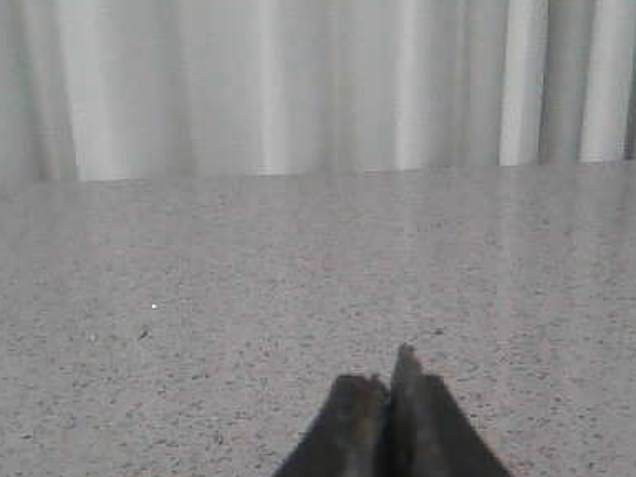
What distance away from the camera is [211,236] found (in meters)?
0.661

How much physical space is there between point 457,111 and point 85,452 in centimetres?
53.1

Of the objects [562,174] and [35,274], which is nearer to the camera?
[35,274]

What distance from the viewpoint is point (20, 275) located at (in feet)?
1.982

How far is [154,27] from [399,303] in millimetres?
386

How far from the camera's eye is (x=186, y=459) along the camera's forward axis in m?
0.394

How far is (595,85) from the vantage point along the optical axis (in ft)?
2.613

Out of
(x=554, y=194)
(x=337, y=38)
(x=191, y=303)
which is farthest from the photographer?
(x=337, y=38)

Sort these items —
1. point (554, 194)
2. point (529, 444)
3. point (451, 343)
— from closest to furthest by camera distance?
1. point (529, 444)
2. point (451, 343)
3. point (554, 194)

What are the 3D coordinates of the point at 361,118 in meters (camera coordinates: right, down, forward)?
(0.044, -0.119, 0.804)

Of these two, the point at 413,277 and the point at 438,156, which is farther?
the point at 438,156

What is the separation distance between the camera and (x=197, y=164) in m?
0.819

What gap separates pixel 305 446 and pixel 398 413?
0.020 meters

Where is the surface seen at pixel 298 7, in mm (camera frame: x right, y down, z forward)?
(-17, -212, 753)

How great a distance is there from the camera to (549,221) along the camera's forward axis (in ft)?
2.175

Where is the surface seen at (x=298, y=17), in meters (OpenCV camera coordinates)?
(-0.017, -0.203, 0.756)

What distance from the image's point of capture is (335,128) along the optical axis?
2.650ft

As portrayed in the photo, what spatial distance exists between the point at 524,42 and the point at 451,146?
0.125 meters

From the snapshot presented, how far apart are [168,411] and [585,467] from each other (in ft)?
0.698

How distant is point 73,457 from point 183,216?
12.97 inches

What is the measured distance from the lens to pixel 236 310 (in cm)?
53.6

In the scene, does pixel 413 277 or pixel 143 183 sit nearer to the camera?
pixel 413 277

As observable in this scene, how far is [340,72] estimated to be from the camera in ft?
2.585
